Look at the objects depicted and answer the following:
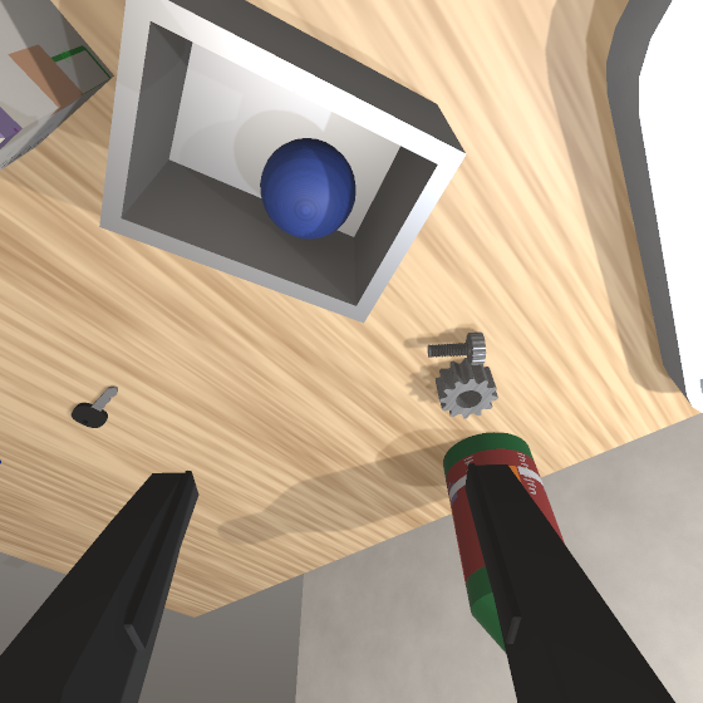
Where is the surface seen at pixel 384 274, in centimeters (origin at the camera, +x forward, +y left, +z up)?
(17.7, -1.3, 2.9)

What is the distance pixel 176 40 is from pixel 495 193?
14.5 centimetres

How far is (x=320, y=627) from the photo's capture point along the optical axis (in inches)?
26.55

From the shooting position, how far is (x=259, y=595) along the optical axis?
2.224 m

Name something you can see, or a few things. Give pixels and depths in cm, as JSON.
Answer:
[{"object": "bolt", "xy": [463, 348], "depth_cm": 26.9}, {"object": "gear", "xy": [462, 382], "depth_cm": 28.0}, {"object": "key", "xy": [94, 411], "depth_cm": 31.3}, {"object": "ball", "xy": [308, 188], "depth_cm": 17.6}, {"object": "bin", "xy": [227, 132], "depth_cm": 19.8}]

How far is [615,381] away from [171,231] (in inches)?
11.09

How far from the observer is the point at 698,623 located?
1.343 feet

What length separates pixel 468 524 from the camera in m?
0.302

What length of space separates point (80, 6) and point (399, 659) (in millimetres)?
661

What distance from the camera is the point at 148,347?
0.921ft

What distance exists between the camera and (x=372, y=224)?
0.206 meters

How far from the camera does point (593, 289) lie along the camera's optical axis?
0.257 meters

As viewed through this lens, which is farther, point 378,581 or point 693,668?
point 378,581

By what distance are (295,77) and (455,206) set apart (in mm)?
113

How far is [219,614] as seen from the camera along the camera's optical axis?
7.786 ft

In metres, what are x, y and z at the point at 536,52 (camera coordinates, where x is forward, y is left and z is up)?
(0.183, -0.073, 0.118)

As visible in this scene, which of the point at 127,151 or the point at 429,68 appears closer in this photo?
the point at 127,151

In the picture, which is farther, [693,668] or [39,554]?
[39,554]
